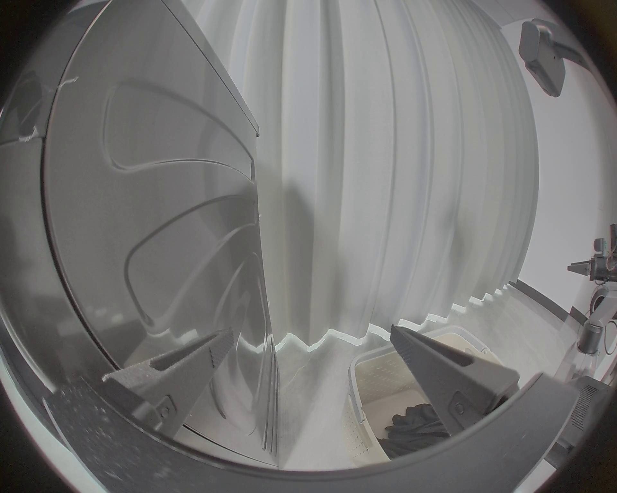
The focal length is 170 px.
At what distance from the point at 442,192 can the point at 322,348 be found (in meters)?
0.888

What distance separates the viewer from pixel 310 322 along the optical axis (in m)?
0.650

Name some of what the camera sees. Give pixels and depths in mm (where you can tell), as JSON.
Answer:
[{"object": "machine", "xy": [161, 193], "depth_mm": 74}, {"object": "clothes", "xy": [412, 427]}, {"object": "basket", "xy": [369, 379], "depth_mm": 364}]

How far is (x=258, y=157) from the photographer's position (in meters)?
0.443

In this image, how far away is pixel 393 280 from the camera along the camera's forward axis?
2.238 ft

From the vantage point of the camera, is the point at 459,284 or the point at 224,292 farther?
the point at 459,284

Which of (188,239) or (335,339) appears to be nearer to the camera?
(188,239)

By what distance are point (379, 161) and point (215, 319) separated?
595mm

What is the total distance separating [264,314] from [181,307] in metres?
0.313

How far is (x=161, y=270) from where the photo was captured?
0.075 meters

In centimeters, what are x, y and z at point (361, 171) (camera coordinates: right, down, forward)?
(18.3, -25.9, 53.5)

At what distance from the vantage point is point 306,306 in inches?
24.95

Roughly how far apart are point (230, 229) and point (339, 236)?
0.496 m

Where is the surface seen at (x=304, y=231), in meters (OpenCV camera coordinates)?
(-0.014, -0.049, 0.546)

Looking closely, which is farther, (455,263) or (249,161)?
(455,263)

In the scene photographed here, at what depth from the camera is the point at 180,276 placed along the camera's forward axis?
3.71 inches

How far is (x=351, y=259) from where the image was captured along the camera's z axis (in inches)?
25.38

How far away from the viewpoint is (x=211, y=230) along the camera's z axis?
5.64 inches
